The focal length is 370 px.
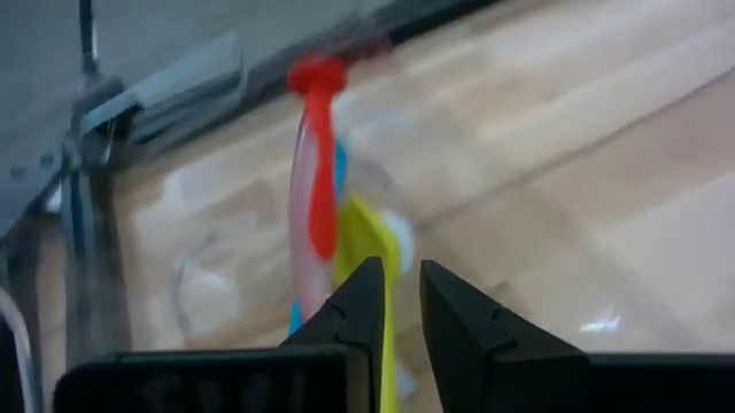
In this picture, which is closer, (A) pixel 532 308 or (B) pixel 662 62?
(A) pixel 532 308

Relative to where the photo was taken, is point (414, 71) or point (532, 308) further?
point (414, 71)

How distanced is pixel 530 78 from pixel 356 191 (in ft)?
0.453

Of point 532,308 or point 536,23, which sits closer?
point 532,308

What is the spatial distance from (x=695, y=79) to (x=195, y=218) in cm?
31.3

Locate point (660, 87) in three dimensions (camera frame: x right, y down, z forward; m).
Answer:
(0.179, -0.076, 0.227)

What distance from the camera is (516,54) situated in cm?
25.1

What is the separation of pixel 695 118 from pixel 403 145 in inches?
6.70

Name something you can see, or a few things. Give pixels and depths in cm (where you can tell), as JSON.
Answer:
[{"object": "pink brush", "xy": [319, 172]}, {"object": "yellow-green brush", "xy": [365, 235], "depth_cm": 15.1}]

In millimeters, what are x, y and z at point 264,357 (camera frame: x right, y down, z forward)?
(-10, 14, 36)

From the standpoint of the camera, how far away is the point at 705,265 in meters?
0.174

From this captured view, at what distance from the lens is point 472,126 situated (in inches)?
8.86

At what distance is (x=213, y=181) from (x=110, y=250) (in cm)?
6.6

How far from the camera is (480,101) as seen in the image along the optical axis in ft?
0.770

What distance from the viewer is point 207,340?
0.177 m

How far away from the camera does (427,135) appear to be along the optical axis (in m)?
0.224

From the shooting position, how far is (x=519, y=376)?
50mm

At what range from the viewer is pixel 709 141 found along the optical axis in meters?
0.206
